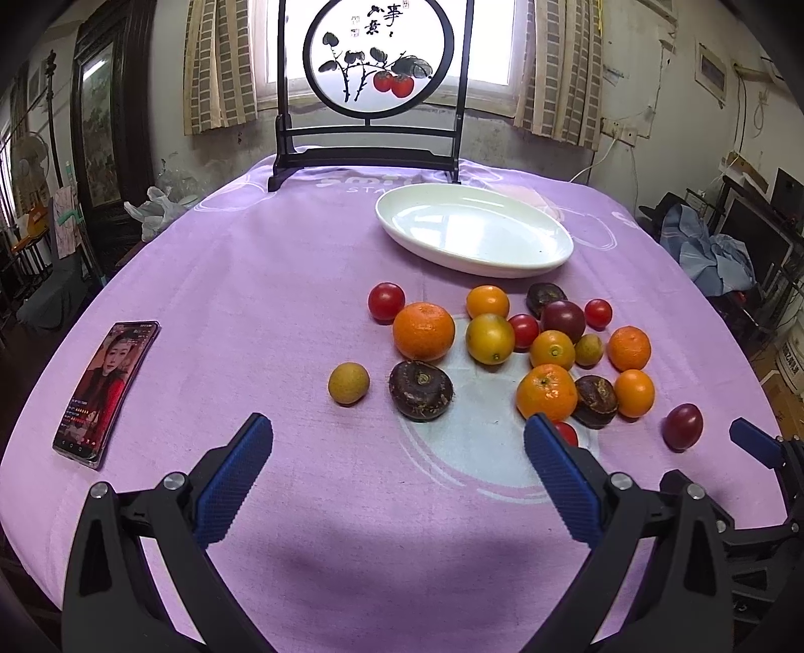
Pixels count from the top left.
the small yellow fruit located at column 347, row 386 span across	28 mm
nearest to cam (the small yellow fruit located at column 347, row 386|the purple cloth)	the purple cloth
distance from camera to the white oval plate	387 mm
